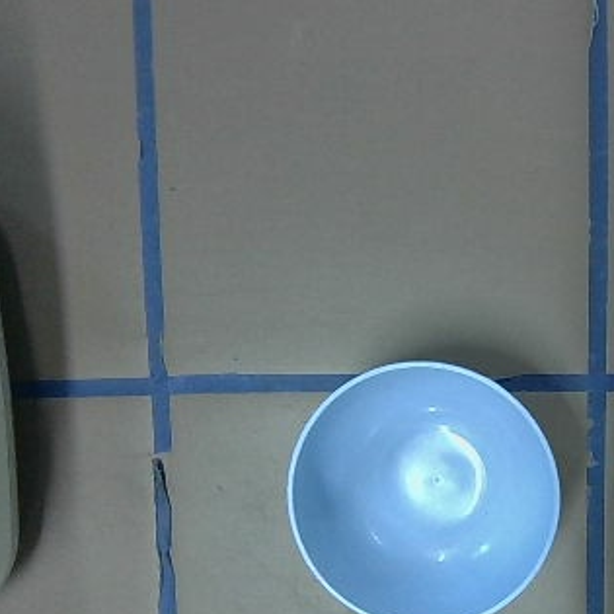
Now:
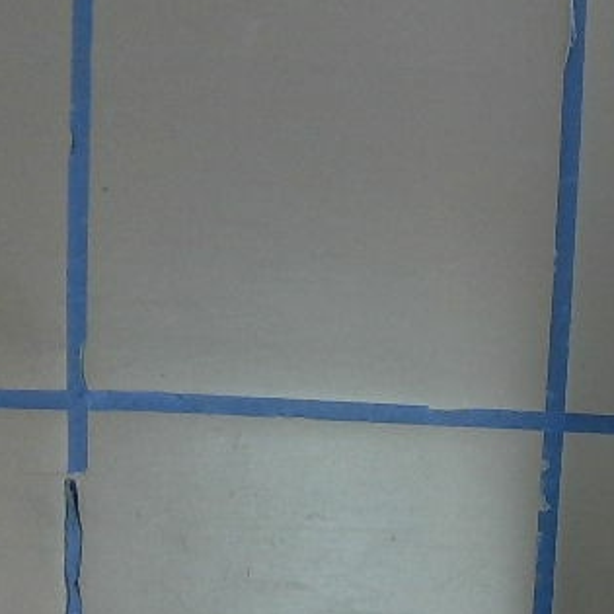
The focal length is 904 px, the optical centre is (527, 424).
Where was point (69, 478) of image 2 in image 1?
[156, 458]
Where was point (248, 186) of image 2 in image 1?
[303, 179]
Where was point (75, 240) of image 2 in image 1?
[149, 239]
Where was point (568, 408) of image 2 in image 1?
[609, 369]
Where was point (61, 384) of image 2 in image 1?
[144, 372]
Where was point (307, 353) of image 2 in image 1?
[365, 331]
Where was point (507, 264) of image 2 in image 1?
[546, 237]
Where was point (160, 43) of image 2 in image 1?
[216, 52]
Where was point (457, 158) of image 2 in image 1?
[494, 141]
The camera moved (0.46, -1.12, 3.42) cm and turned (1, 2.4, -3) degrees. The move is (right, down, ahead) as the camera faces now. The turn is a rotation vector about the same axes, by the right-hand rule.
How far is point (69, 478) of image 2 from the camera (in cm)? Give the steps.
Same point in image 1: (156, 458)
Lens distortion: small
Corrected for the turn = (156, 458) rotated by (-1, -2.4, 3) degrees = (109, 454)
Parallax in x = 109 − 69 = 40 px
Pixels from centre = 109 − 527 = -418 px
Depth = (focal length × move right − pixels from centre × move ahead) / parallax = (904 × 0.46 − (-418) × 3.42) / 40 = (415.84 − (-1429.56)) / 40 = 1845.4 / 40 = 46.1 cm
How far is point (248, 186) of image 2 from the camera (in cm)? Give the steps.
Same point in image 1: (303, 179)
Lens distortion: small
Corrected for the turn = (303, 179) rotated by (-1, -2.4, 3) degrees = (276, 181)
Parallax in x = 276 − 248 = 28 px
Pixels from centre = 276 − 527 = -251 px
Depth = (focal length × move right − pixels from centre × move ahead) / parallax = (904 × 0.46 − (-251) × 3.42) / 28 = (415.84 − (-858.42)) / 28 = 1274.26 / 28 = 45.5 cm
